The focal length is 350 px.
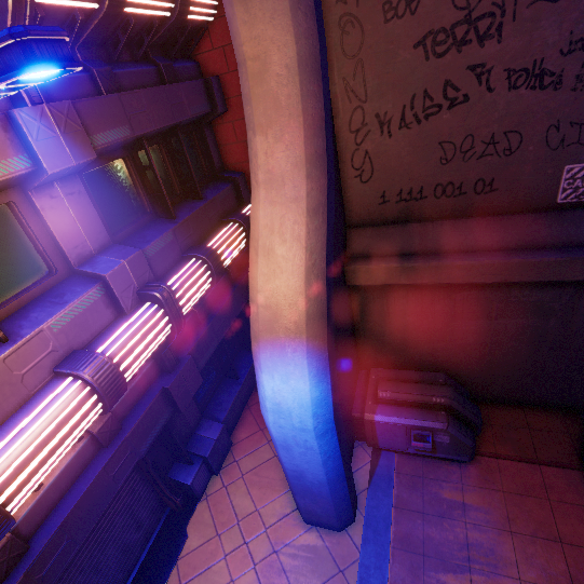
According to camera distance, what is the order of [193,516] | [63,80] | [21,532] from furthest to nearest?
1. [193,516]
2. [63,80]
3. [21,532]

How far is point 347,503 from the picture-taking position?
6162 millimetres

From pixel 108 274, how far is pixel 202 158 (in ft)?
16.0

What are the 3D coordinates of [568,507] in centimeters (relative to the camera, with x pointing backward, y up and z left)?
(-619, -381, -486)

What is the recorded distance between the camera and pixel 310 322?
4.64m

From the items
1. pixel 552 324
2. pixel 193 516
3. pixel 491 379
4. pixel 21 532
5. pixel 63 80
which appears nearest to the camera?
pixel 21 532

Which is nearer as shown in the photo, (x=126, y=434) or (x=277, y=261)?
(x=277, y=261)

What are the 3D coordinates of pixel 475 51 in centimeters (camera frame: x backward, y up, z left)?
(-525, 350, -266)

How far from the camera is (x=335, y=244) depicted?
6293 mm

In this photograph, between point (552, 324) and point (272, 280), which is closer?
point (272, 280)

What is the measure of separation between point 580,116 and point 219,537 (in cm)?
955

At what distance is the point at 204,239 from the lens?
7808mm

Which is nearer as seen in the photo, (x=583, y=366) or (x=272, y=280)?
(x=272, y=280)

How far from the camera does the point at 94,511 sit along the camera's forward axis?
498 centimetres

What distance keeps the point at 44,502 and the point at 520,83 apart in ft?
29.8

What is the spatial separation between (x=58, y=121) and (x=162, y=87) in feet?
8.96

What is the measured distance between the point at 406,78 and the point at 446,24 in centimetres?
78

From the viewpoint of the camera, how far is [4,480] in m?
3.41

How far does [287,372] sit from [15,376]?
3370mm

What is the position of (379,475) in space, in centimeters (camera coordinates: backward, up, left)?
(-724, -386, -182)

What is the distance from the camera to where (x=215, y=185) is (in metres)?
8.84

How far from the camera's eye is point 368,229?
712cm

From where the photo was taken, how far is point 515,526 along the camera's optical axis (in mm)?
6093
